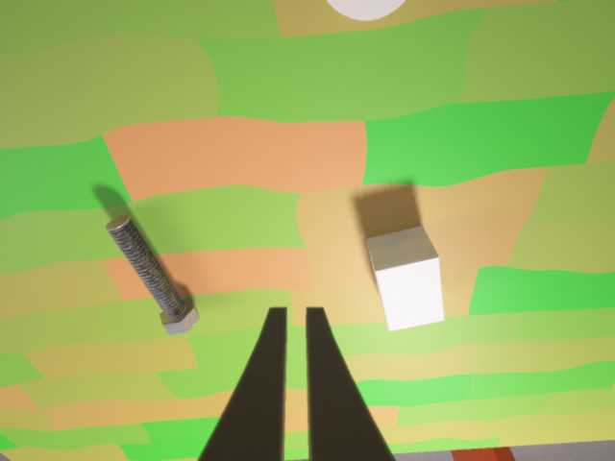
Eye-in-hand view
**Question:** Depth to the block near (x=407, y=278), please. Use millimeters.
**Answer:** Around 277 millimeters.

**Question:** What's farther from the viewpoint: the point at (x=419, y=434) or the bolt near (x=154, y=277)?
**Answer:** The point at (x=419, y=434), it's more distant.

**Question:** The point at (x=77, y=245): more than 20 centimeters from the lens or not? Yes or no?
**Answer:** yes

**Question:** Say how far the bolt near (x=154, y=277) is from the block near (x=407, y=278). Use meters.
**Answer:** I get 0.214 meters.

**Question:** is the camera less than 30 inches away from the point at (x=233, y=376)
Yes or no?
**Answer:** yes

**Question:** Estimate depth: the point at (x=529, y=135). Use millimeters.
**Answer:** Depth: 259 millimeters.

